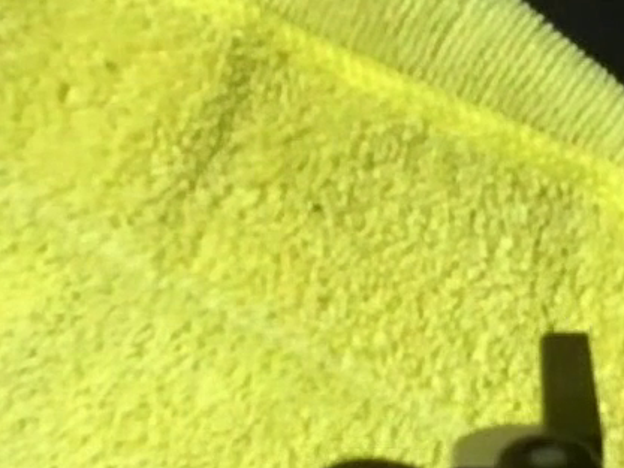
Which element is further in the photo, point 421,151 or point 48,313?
point 48,313

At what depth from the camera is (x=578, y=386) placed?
14.3cm

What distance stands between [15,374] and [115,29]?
0.07m

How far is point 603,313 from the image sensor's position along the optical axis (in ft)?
0.62

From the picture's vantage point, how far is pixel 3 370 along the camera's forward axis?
23.1 cm

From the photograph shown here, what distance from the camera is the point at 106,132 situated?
0.21 metres

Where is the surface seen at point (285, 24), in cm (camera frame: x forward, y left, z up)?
(20.3, 0.4, 3.8)

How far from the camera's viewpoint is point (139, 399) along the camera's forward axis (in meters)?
0.22

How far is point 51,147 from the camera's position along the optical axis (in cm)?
21.9

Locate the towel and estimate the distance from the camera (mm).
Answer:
(129, 202), 216 mm

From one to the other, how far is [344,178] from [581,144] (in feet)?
0.14

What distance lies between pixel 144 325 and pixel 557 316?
80mm

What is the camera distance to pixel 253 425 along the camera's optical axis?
216 millimetres

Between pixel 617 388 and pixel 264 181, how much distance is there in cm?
7.5

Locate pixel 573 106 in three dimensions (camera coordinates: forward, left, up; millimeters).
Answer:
(188, -46, 22)

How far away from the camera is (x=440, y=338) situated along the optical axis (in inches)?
7.89
